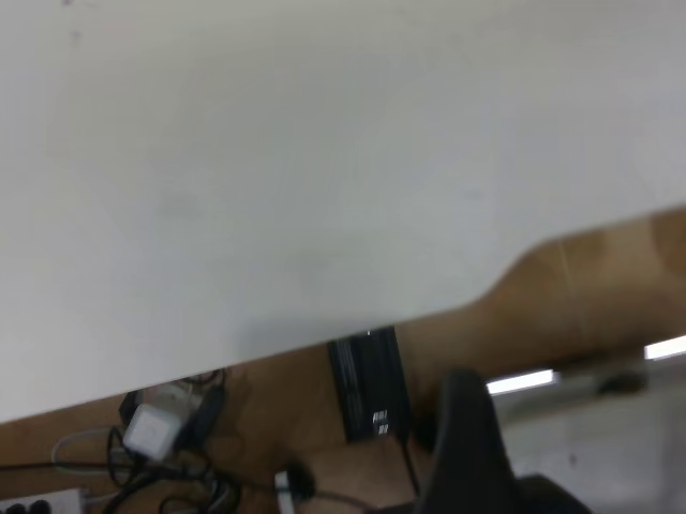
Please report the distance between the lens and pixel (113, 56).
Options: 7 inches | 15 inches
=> 15 inches
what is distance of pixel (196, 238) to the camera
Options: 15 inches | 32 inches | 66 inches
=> 15 inches
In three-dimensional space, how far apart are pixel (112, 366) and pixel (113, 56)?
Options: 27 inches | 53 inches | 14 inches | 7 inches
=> 7 inches
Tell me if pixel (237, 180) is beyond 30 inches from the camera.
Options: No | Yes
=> No
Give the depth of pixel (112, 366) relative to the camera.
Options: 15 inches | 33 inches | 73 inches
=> 15 inches
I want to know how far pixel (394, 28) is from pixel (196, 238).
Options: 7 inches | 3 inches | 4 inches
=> 7 inches
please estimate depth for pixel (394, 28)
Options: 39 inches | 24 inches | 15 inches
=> 15 inches
